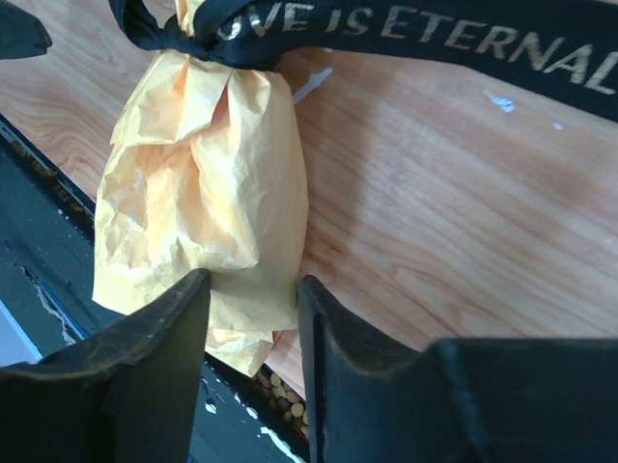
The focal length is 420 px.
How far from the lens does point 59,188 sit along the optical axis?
0.267 metres

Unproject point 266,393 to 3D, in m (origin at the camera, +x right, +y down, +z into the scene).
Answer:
(-0.021, 0.080, 0.204)

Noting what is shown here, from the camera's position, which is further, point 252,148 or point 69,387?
point 252,148

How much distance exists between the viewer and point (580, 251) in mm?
124

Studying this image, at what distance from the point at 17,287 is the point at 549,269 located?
1.108 ft

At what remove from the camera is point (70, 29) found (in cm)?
22.1

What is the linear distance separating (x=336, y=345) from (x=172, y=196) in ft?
0.266

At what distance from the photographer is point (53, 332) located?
278 mm

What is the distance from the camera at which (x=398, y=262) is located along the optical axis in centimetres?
15.0

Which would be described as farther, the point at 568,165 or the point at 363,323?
the point at 568,165

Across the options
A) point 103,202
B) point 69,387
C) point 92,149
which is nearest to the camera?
point 69,387

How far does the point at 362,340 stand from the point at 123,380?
45mm

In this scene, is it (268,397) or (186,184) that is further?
(268,397)

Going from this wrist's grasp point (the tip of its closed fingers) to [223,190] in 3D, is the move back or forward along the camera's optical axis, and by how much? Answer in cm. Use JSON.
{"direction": "back", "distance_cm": 2.6}

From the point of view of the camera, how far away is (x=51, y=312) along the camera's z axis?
0.898 ft

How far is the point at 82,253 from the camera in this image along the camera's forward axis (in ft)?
0.818

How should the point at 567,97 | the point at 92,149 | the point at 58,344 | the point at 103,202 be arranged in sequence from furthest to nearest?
1. the point at 58,344
2. the point at 92,149
3. the point at 103,202
4. the point at 567,97

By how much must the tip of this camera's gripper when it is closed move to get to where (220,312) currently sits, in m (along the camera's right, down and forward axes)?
(-0.012, 0.012, 0.001)

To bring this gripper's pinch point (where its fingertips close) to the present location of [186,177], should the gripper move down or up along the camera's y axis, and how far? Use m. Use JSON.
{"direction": "up", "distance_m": 0.035}

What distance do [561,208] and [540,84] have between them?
0.035m

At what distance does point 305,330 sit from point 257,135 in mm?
56

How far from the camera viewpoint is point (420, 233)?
5.71 inches

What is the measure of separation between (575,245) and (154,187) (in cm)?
13.3

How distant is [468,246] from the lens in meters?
0.138

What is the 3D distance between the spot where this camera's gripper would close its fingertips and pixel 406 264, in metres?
0.054

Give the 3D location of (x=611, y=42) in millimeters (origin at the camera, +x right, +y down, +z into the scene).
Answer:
(75, -47, 110)

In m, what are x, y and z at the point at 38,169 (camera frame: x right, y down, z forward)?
(-0.193, -0.045, 0.276)
